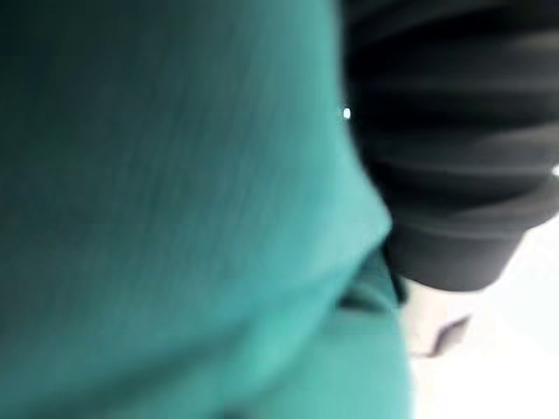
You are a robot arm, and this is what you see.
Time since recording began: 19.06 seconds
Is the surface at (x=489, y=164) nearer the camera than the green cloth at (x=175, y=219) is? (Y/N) N.
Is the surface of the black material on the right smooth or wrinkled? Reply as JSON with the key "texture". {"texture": "wrinkled"}
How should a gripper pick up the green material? Pinch a fold gently
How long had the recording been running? 19.06 seconds
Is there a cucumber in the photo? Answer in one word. No
